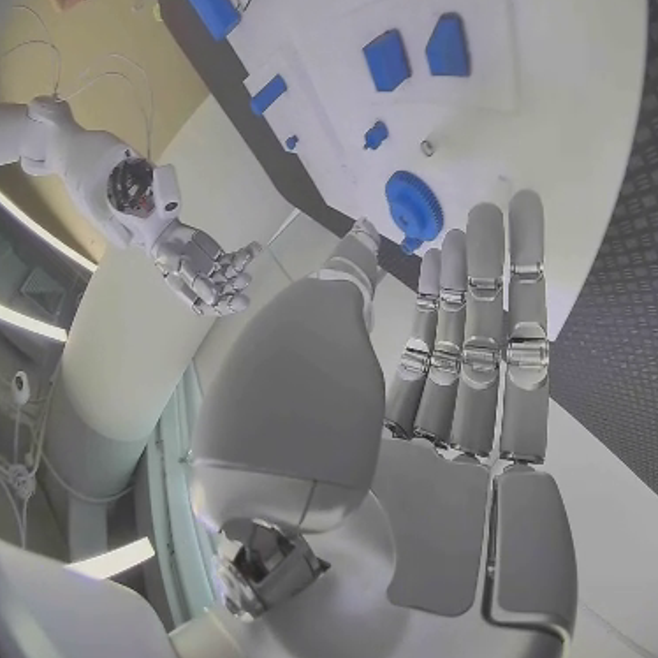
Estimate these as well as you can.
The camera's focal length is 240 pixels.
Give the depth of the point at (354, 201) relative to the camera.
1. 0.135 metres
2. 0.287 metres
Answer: 2
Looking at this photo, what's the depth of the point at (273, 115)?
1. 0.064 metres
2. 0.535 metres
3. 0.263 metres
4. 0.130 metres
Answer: 3
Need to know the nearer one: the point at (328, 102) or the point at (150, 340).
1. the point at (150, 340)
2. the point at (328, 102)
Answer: 2
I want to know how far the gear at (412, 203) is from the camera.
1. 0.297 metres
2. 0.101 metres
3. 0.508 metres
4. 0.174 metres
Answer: 4
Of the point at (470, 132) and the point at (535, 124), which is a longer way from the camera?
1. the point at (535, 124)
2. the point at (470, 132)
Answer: 2
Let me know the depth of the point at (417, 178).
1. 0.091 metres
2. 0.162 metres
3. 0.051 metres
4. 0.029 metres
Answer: 2
